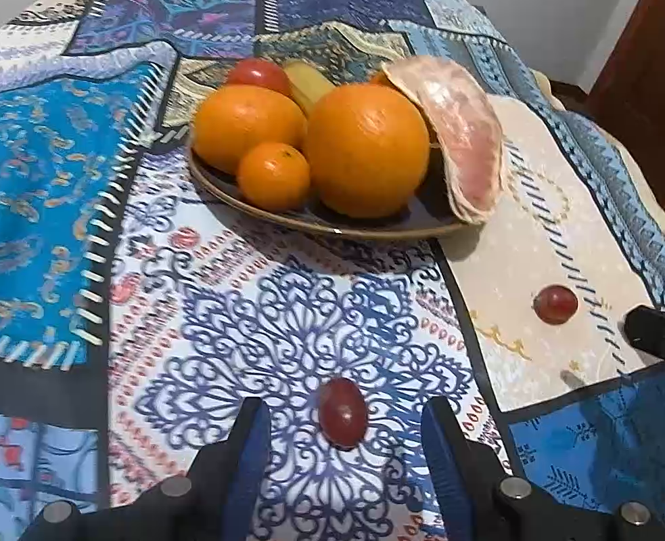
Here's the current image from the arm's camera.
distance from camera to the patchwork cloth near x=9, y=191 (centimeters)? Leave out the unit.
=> 18.4
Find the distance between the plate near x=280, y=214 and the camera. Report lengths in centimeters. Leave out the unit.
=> 19.2
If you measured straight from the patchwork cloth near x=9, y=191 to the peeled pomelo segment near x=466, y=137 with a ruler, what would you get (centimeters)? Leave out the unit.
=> 25.5
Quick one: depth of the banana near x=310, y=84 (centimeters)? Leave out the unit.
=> 26.3
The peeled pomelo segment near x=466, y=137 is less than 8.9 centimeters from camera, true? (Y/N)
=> N.
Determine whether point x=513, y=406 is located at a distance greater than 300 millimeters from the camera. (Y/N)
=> N.
